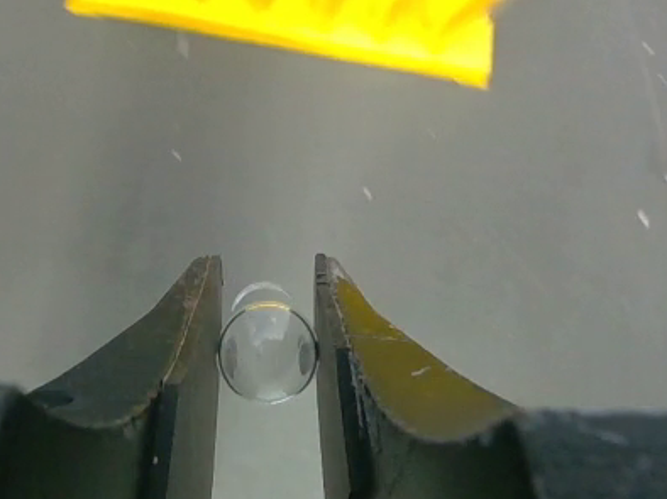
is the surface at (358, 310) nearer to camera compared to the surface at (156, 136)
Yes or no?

Yes

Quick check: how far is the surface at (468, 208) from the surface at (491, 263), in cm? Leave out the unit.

3.3

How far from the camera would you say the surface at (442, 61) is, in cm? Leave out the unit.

36.7

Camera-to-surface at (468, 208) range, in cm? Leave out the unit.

37.9

